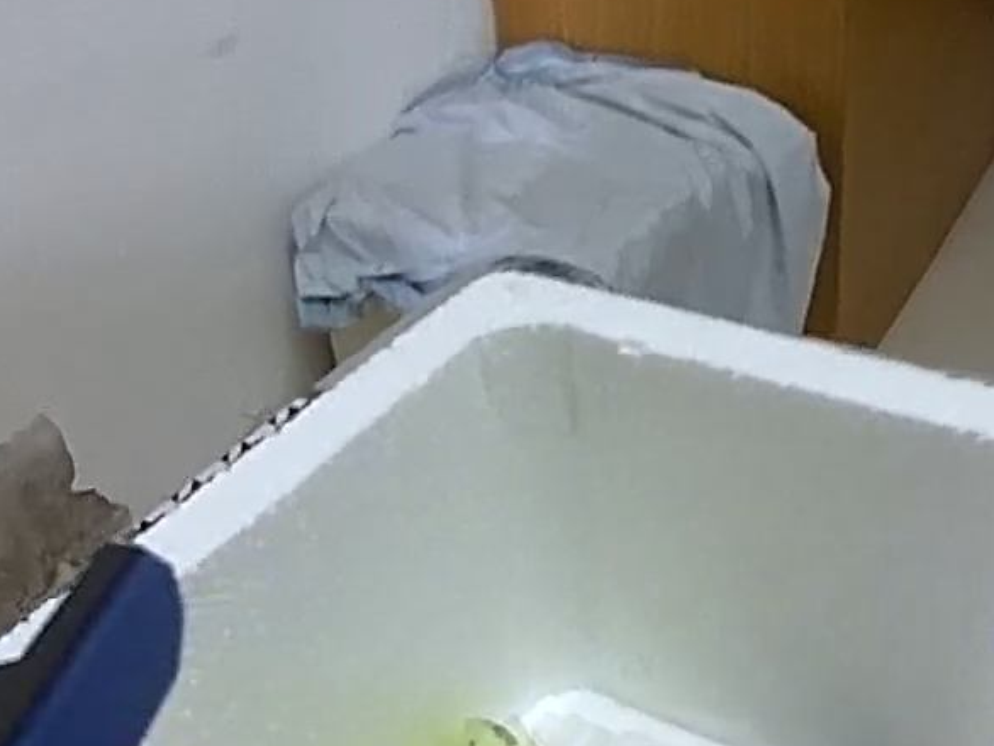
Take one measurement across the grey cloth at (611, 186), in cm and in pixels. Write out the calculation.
Real size ≈ 68.9 cm
Opposite edges: (323, 184), (827, 188)
Size in pixels = √((827 − 323)² + (188 − 184)²) = 504 px
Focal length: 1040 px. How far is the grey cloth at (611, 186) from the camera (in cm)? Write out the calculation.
Distance = focal length × real size / size in pixels = 1040 × 68.9 / 504 = 142.2 cm
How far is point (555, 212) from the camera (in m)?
1.242
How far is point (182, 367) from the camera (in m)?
1.270
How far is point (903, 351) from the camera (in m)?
1.829
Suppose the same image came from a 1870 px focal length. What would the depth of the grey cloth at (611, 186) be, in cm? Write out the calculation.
Distance = focal length × real size / size in pixels = 1870 × 68.9 / 504 = 255.6 cm
